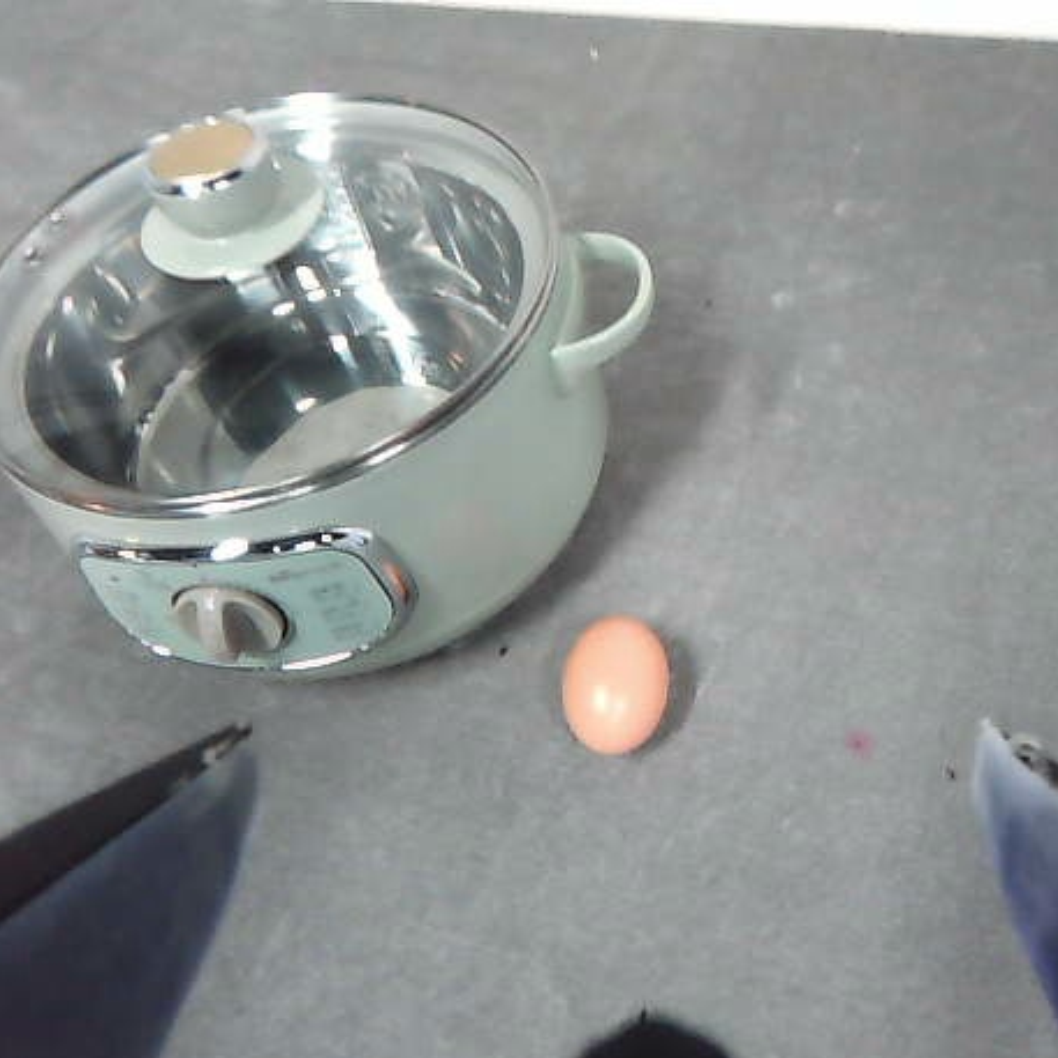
Q: Cropping slivers off the image's upper edge, which object is lost sooner, the knob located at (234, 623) or the lid?
A) the lid
B) the knob
A: A
Q: Suppose the picture is drawn on a screen starting at its bottom row. Which shows up first, the lid or the egg located at (614, 681)?
A) the egg
B) the lid
A: A
Q: If I nudge the knob away from the egg located at (614, 681), which way does it travel in the photo, left or right?
A) left
B) right
A: A
Q: If a lidar swept both from the same distance, which of the lid or the knob would it hit with fewer beams?
A) the lid
B) the knob
A: B
Q: If I tell you to grab whichever is farther left in the image, which do you take, the egg located at (614, 681) or the lid?
A) the lid
B) the egg
A: A
Q: If the knob were pushed sideways toward the image's middle, would it go left or right?
A) right
B) left
A: A
